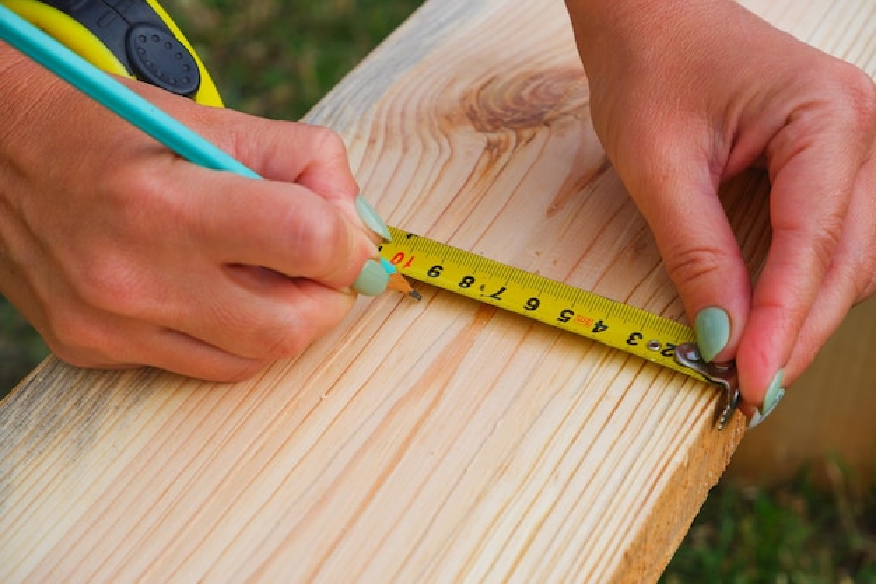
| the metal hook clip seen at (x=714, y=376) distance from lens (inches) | 17 |
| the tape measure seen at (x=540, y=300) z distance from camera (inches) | 18 |
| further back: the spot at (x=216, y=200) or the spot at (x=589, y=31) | spot at (x=589, y=31) |
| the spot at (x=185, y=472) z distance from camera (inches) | 17 |
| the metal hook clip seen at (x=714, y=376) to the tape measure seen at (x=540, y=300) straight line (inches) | 2 |
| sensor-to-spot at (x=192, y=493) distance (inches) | 17 |
